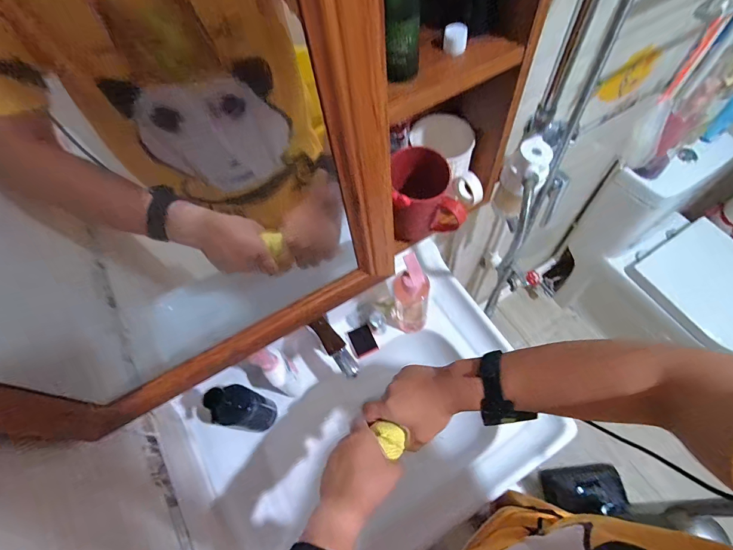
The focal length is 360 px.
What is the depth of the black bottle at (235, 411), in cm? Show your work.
Opposite edges: (202, 399), (277, 414)
Actual size ≈ 13.6 cm
Size in pixels = √((277 − 202)² + (414 − 399)²) = 76 px
Depth = focal length × actual size / size in pixels = 360 × 13.6 / 76 = 64.4 cm
